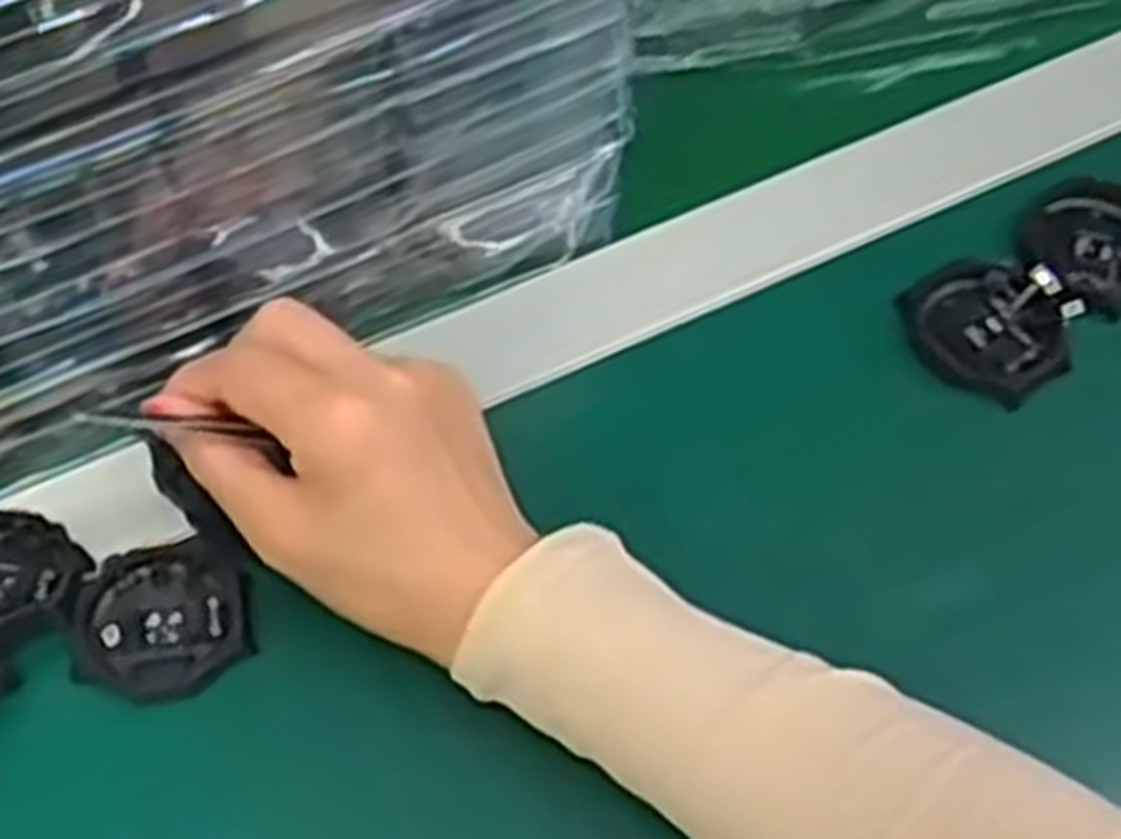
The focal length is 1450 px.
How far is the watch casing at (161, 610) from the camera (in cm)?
43.4
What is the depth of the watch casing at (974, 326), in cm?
48.9
